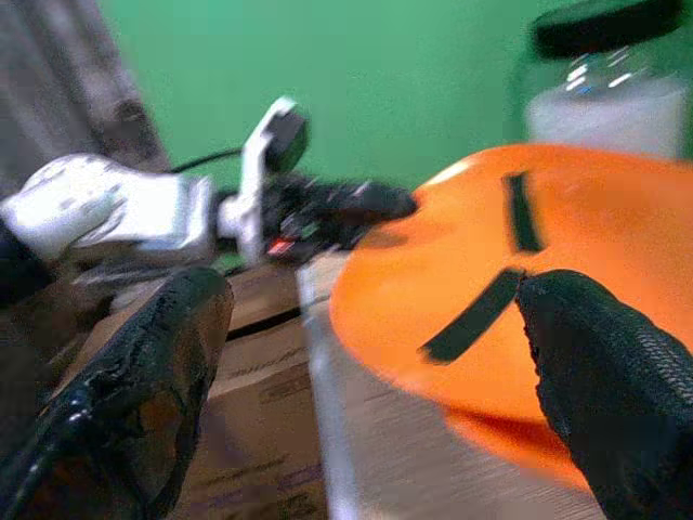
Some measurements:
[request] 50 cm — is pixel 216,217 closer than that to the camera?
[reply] yep
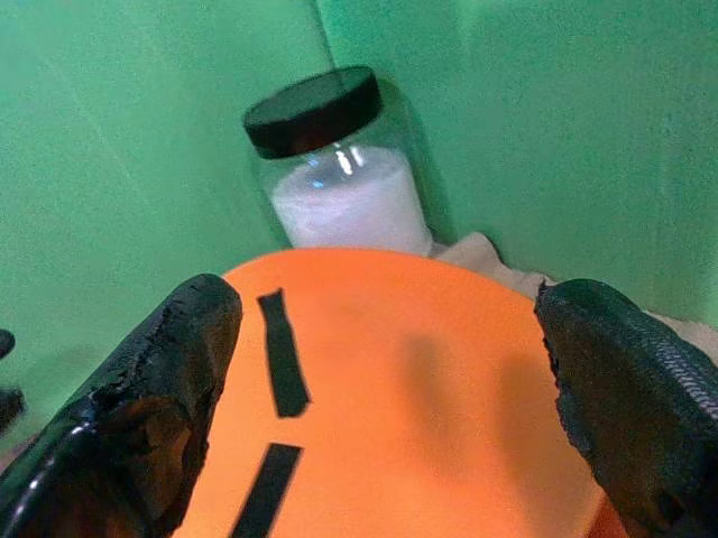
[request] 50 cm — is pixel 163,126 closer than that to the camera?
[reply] yep
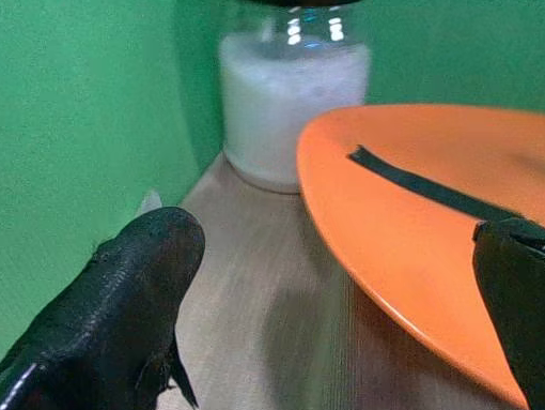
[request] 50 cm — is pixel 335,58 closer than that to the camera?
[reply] yep
